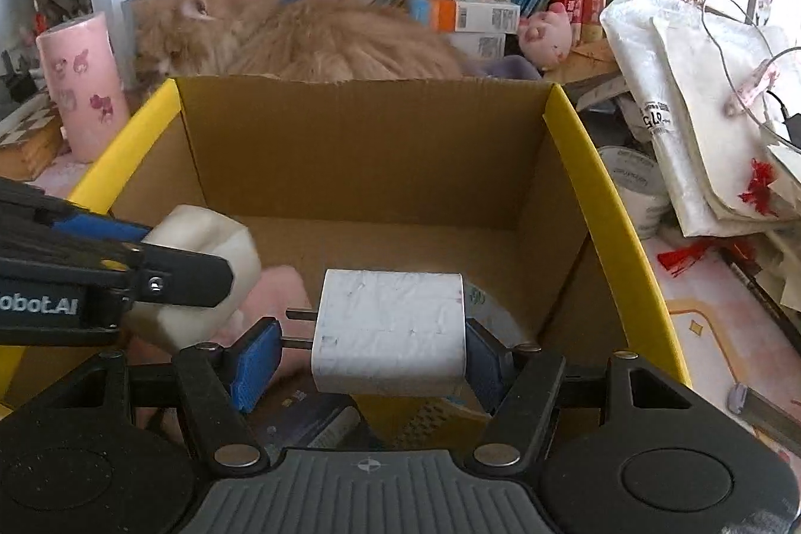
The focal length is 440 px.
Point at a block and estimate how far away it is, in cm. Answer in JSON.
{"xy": [244, 253], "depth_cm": 16.1}
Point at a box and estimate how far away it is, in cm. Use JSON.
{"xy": [605, 194], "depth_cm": 16.1}
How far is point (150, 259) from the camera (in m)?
0.108
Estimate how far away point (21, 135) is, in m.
0.409
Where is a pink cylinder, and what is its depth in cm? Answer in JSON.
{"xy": [81, 87], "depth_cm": 38.3}
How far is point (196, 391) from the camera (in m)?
0.072
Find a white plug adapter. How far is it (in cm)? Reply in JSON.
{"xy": [389, 330], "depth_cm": 12.6}
